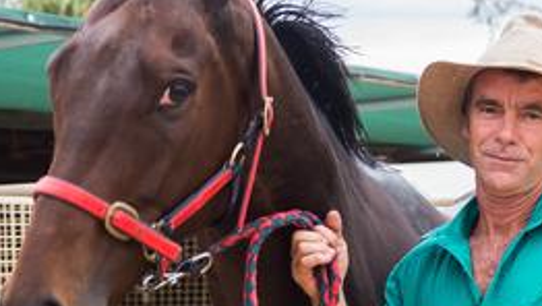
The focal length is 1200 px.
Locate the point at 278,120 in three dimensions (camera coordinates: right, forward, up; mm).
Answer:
(14, 2308, 61)

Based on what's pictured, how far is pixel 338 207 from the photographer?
2.46 m

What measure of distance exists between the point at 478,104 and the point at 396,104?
608 cm

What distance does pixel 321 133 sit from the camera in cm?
245

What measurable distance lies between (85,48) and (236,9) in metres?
0.34

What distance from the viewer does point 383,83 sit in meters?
7.05

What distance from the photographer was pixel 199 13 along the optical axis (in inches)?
82.0

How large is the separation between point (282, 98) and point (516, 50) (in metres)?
0.47

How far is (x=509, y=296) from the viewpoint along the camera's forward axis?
78.2 inches

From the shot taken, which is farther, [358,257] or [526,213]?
[358,257]

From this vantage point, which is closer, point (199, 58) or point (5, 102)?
point (199, 58)

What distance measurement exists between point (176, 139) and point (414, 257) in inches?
21.2

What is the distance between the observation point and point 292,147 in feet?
7.68

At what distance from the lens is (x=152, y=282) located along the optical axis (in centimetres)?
202

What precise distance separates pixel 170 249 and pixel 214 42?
376 mm

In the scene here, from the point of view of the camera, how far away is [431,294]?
2.15 metres

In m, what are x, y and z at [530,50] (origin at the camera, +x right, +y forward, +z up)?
(0.45, 2.10, 0.18)

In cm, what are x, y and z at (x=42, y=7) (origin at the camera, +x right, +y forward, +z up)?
(-379, 2035, 241)

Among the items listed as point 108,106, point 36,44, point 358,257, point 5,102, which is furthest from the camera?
point 5,102

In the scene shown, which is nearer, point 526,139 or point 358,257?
point 526,139

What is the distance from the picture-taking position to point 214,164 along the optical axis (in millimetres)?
2085

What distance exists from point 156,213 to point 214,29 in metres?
0.36

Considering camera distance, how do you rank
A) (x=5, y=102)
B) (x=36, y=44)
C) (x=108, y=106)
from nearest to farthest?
(x=108, y=106)
(x=36, y=44)
(x=5, y=102)
